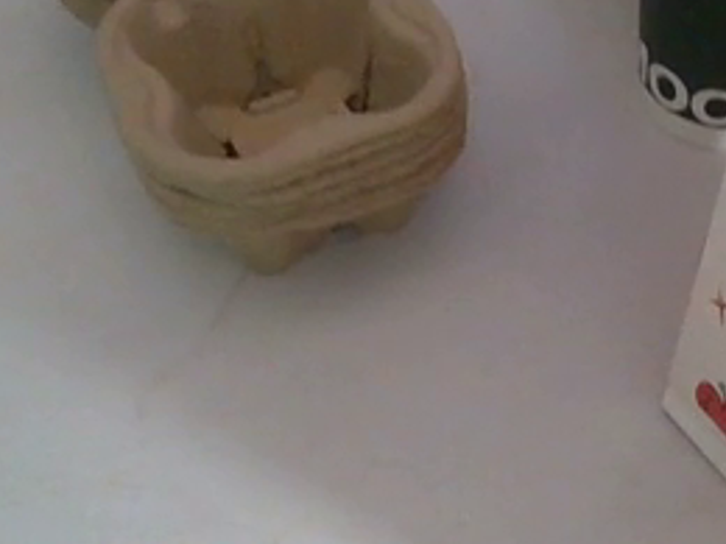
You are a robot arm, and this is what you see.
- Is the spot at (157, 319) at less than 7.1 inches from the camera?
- no
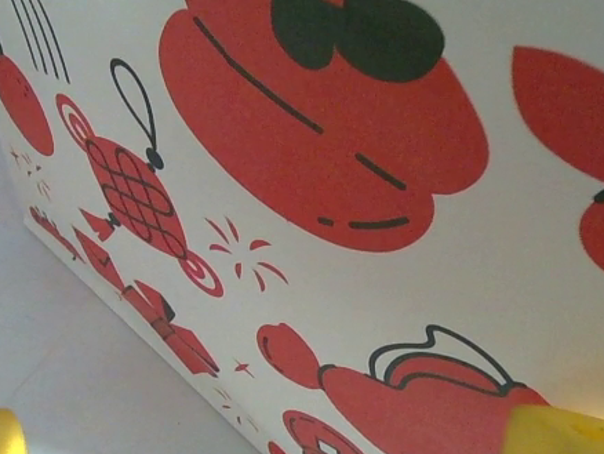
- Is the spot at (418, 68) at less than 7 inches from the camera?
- yes
